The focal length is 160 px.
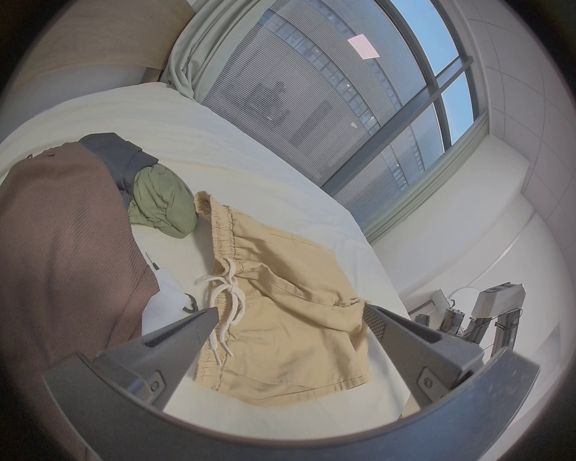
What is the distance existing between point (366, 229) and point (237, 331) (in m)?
1.863

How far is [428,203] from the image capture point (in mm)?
1559

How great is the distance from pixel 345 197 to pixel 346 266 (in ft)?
3.836

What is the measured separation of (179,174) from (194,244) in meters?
0.170

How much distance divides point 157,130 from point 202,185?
0.237 meters

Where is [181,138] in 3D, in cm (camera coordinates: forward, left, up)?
(35.0, 30.4, 26.3)

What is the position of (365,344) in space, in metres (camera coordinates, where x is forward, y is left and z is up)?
(0.282, -0.178, -0.260)

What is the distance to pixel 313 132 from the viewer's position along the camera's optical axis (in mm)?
1131

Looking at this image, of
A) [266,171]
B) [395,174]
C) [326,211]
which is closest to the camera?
[266,171]

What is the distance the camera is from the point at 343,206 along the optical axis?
1.646 meters

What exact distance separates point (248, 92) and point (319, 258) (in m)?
1.149

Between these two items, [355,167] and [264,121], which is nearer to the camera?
[264,121]

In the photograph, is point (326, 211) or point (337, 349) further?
point (326, 211)

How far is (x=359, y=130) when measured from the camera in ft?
3.800

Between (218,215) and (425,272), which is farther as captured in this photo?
(425,272)

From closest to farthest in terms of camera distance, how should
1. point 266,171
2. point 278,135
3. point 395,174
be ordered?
point 266,171 < point 278,135 < point 395,174

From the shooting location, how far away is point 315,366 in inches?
8.11

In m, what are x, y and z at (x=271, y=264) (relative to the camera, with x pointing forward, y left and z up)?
(0.218, 0.022, -0.049)

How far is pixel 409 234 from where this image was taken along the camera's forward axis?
1.693 m

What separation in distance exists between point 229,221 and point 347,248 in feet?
2.145

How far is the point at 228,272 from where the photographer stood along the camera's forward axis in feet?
0.617

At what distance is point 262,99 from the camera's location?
883 mm

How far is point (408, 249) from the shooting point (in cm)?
166.5
